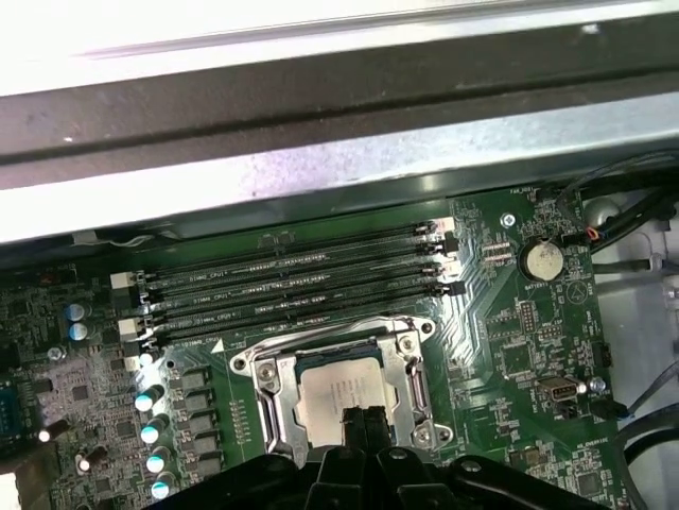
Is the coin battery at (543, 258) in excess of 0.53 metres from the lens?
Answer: no
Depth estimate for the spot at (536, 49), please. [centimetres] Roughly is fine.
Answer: It's 6 centimetres away.
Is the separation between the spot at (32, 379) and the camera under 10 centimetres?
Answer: no
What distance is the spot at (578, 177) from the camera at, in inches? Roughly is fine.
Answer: Its depth is about 9 inches.
